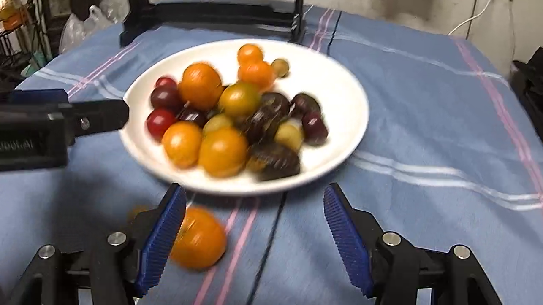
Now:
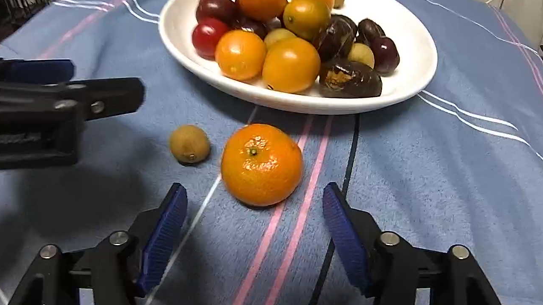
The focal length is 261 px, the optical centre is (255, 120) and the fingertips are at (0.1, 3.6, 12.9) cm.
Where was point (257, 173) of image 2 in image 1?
[189, 247]
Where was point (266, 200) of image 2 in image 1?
[198, 266]
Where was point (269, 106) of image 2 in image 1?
[203, 192]
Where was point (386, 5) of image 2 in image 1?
[327, 70]
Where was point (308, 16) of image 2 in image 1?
[237, 105]
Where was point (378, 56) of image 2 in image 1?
[308, 131]
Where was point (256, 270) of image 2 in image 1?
out of view
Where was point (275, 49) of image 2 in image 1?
[207, 141]
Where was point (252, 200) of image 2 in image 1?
[188, 265]
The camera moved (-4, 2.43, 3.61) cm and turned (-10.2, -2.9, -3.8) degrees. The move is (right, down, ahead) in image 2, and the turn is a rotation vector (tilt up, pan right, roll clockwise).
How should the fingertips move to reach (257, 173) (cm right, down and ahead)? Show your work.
Match in image 1: (189, 247)
Lens distortion: too large to triangulate
Estimated depth ≈ 11.9 cm
Right of the camera = (x - centre x) * depth / focal length = (257 - 255) * 11.9 / 261 = 0.1 cm
Down from the camera = (y - centre y) * depth / focal length = (173 - 120) * 11.9 / 261 = 2.4 cm
From the fingertips = (right, down, depth) - fingertips = (0.1, 2.4, 11.9) - (0.1, 3.6, 12.9) = (0.0, -1.2, -1.0) cm
Between the fingers? maybe
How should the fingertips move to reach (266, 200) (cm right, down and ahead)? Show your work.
Match in image 1: (198, 266)
Lens distortion: too large to triangulate
Estimated depth ≈ 12.0 cm
Right of the camera = (x - centre x) * depth / focal length = (266 - 255) * 12.0 / 261 = 0.5 cm
Down from the camera = (y - centre y) * depth / focal length = (200 - 120) * 12.0 / 261 = 3.7 cm
From the fingertips = (right, down, depth) - fingertips = (0.5, 3.7, 12.0) - (0.1, 3.6, 12.9) = (0.4, 0.1, -0.9) cm
Between the fingers? yes
